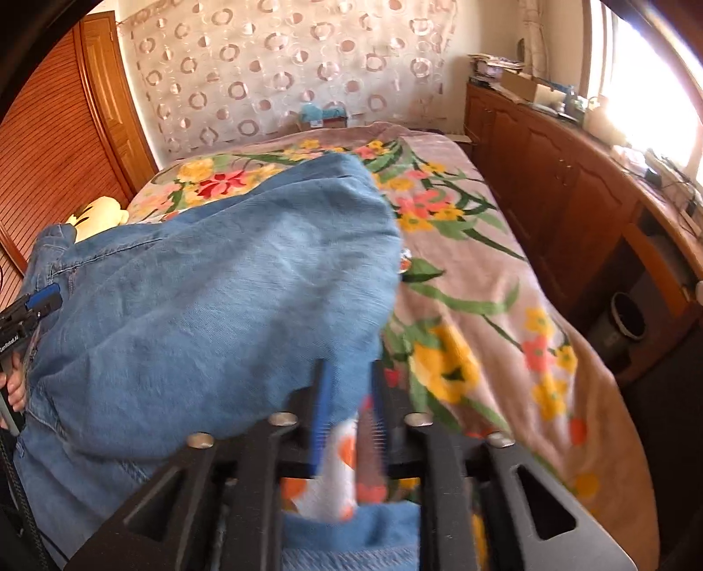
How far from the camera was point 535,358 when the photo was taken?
377mm

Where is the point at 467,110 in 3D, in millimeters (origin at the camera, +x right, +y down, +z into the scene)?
(768, -1225, 1327)

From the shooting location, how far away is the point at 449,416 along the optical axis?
35.5 cm

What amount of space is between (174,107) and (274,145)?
112.5cm

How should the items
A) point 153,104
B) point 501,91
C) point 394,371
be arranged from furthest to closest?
point 153,104, point 501,91, point 394,371

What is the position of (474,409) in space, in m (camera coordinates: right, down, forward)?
(0.185, 0.158, 0.351)

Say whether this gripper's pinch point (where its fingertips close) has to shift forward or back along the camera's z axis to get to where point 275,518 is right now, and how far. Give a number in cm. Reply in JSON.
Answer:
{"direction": "back", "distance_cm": 8.1}

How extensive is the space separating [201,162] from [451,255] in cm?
107.0

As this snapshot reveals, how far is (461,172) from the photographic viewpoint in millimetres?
791

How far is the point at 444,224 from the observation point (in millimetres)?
621

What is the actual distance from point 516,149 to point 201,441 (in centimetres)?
146.4

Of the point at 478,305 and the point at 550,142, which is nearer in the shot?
the point at 478,305

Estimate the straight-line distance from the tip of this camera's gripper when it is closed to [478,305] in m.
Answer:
0.40

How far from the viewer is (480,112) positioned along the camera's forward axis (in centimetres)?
119.6

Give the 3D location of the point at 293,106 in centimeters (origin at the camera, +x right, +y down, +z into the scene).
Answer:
(-35.5, -126.1, 142.1)

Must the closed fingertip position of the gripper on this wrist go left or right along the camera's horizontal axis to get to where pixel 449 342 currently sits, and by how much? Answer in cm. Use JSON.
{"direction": "right", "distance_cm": 16.2}

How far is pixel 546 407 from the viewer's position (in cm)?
32.1

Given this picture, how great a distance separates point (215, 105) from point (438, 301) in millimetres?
1875

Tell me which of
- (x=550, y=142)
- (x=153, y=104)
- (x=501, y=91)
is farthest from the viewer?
(x=153, y=104)

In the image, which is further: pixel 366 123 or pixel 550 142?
pixel 366 123

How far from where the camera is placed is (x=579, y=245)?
2.344 feet

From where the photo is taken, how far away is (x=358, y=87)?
1322 mm

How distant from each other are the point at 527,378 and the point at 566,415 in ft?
0.32

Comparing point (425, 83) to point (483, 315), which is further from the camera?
point (425, 83)

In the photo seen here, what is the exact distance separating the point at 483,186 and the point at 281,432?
2.931 ft

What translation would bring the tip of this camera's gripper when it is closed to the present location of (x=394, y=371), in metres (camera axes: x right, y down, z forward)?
(0.068, 0.069, 0.273)

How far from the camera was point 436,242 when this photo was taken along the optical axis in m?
0.58
